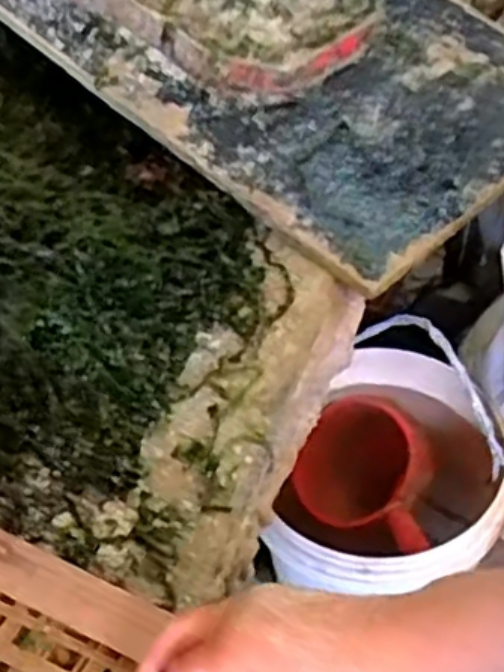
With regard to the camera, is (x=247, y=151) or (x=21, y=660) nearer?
(x=21, y=660)

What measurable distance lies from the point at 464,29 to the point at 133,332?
47.3 centimetres

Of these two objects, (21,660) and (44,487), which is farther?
(44,487)

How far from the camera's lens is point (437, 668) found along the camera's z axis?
1.089 feet

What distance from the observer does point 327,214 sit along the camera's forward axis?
2.325 feet

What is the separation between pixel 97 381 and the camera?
0.618m

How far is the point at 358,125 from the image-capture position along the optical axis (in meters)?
0.781

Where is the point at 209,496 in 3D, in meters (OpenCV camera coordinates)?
(-0.027, 0.103, 0.560)

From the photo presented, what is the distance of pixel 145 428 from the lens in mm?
606

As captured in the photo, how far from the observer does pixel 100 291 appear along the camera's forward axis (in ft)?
2.100

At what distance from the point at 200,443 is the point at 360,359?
629mm

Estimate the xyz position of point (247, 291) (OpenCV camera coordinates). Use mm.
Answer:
(-4, -33, 678)

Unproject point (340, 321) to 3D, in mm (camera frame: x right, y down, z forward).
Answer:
(70, -10, 697)

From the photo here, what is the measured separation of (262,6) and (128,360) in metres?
0.397

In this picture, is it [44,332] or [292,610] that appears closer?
[292,610]

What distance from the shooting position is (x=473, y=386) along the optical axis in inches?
40.99

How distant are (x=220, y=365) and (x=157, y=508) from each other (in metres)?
0.124

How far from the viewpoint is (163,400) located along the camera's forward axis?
617 millimetres

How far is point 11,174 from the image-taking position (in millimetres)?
661

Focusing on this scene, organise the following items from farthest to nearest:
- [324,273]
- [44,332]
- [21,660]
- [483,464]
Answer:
[483,464]
[324,273]
[44,332]
[21,660]

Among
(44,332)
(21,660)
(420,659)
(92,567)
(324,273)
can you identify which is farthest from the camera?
(324,273)

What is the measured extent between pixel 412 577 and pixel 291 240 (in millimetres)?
451

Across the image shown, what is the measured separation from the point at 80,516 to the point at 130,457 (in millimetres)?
51
